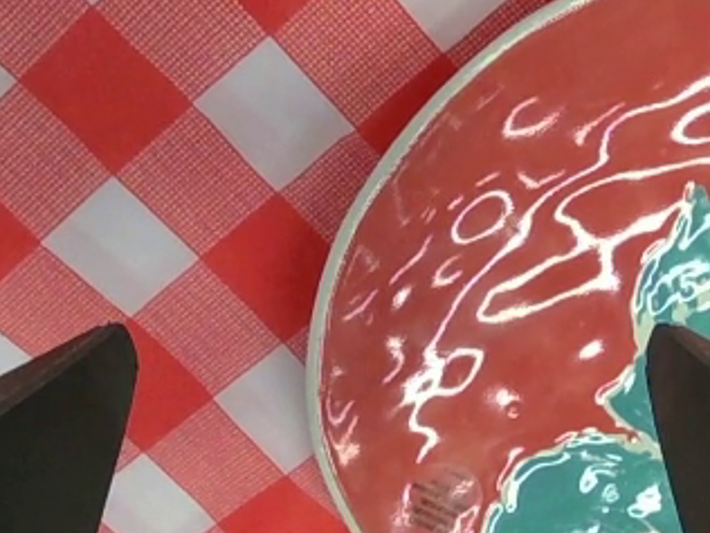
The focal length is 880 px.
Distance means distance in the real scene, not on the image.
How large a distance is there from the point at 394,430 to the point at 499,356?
0.035 m

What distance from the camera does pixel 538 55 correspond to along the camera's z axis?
0.202 metres

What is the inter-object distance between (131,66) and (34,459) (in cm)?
13.0

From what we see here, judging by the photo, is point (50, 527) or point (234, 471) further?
point (234, 471)

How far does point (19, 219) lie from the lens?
0.772 feet

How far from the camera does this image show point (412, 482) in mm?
248

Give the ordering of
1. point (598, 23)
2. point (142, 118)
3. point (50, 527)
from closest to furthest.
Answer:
point (50, 527), point (598, 23), point (142, 118)

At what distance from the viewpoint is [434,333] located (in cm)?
23.4

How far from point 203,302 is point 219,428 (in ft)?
0.131

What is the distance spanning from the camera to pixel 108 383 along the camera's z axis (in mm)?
142

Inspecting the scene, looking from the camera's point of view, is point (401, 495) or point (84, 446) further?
point (401, 495)

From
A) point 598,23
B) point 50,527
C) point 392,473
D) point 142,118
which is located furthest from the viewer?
point 392,473

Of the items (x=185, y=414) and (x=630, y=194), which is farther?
(x=185, y=414)

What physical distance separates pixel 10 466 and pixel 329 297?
0.392 ft

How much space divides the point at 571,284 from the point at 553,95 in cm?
5.3

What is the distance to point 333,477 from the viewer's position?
0.784 feet

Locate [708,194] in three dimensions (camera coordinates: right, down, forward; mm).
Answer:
(93, -19, 226)

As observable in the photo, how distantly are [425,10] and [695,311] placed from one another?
0.110 m

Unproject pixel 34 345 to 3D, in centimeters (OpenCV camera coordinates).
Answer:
(-8.9, 2.2, 25.0)

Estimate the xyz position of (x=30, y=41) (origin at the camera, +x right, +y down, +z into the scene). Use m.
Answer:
(-0.079, -0.055, 0.217)

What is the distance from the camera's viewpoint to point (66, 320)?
0.811ft

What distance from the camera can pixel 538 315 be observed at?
237mm

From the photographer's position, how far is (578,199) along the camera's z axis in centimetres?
22.5
